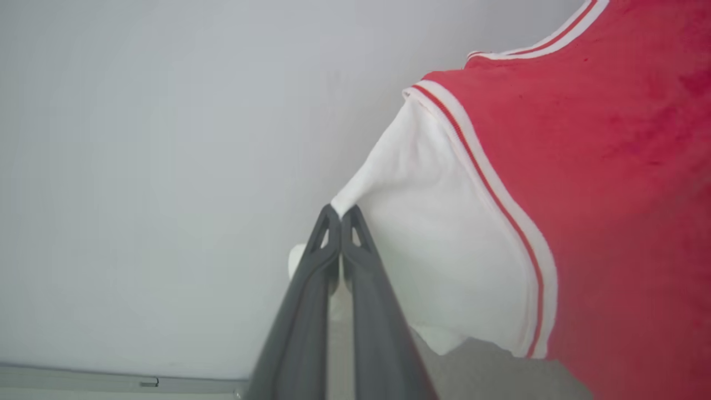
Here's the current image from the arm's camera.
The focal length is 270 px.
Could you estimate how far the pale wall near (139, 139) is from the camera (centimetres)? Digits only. 31.2
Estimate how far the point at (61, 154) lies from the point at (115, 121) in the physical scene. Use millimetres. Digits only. 74
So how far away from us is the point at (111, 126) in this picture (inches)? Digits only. 11.7
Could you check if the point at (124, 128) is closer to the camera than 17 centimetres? no
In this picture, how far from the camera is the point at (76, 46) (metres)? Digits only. 0.256
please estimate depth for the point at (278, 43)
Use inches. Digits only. 12.5
